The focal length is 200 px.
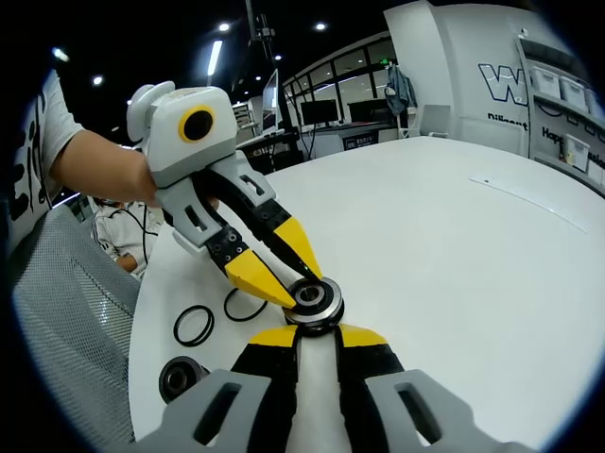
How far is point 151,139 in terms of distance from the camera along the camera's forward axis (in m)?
0.087

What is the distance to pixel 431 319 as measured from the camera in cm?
10.8

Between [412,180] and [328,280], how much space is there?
282mm

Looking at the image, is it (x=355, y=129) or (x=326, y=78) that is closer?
(x=355, y=129)

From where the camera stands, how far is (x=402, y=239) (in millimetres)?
190

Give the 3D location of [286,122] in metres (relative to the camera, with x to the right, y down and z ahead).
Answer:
(-0.093, -0.414, 0.669)

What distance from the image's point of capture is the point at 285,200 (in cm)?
34.5

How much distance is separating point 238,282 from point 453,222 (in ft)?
0.753

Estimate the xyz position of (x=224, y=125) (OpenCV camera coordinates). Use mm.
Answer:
(-66, -81, 126)

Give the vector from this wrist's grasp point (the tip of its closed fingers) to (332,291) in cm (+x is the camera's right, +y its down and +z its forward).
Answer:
(1.0, -2.2, 0.5)

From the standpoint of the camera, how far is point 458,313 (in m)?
0.103

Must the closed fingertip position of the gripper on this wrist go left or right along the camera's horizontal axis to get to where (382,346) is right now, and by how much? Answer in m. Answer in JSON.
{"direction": "right", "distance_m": 0.029}

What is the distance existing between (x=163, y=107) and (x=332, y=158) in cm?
55.5

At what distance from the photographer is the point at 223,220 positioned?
128mm

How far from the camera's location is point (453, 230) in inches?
7.11

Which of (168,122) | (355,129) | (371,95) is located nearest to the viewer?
(168,122)

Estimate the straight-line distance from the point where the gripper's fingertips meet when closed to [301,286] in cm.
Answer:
2.8

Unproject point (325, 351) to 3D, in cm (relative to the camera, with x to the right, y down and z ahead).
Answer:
(0.9, 7.5, 10.9)

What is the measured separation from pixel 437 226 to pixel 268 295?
189 millimetres

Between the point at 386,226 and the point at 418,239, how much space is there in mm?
42

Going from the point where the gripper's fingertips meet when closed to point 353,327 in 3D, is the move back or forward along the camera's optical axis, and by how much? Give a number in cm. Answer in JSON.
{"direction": "back", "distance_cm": 2.7}

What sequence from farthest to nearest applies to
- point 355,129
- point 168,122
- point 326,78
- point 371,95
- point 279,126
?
point 326,78, point 371,95, point 355,129, point 279,126, point 168,122

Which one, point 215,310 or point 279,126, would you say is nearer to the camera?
point 215,310

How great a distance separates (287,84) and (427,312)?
5064 millimetres

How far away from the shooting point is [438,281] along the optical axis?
0.133 meters

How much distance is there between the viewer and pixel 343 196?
1.021 feet

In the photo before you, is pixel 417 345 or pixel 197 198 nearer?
pixel 417 345
